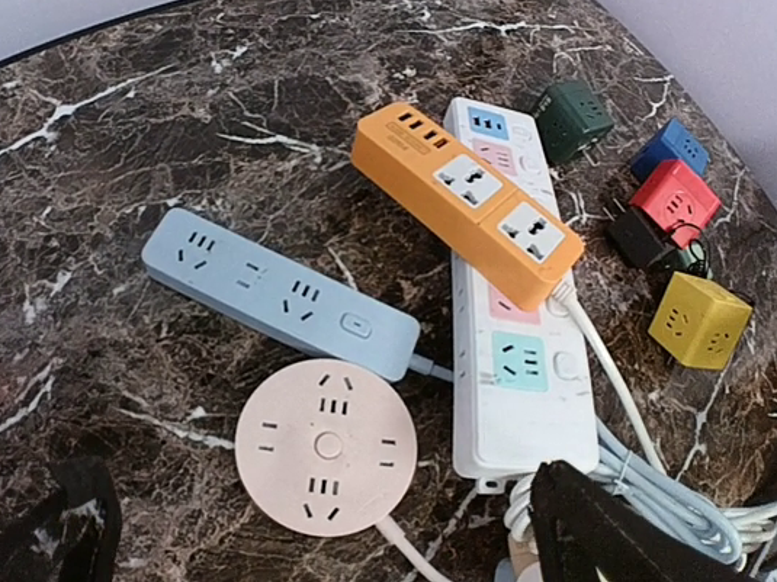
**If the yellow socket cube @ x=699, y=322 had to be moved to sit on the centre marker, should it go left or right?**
left

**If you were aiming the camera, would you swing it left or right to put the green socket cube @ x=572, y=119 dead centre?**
right

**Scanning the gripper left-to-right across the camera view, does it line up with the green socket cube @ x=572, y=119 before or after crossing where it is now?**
after

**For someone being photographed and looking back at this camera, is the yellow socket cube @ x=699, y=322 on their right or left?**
left

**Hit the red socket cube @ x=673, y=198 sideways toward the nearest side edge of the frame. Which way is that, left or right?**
right

